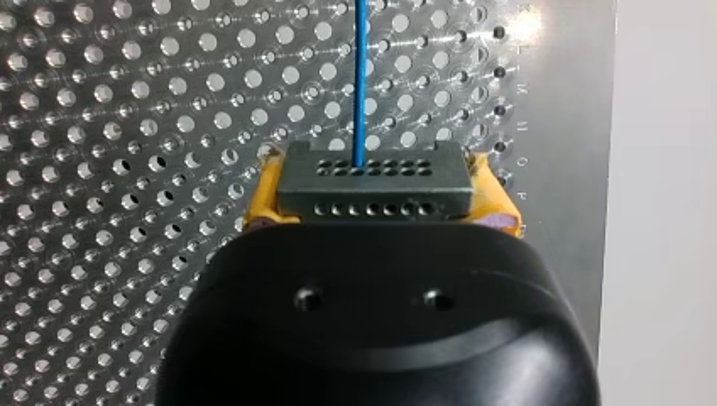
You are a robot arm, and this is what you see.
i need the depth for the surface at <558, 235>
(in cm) 30.3
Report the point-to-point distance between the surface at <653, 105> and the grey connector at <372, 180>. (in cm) 24.6
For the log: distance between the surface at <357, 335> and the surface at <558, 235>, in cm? 26.8
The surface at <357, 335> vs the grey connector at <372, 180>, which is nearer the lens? surface at <357, 335>
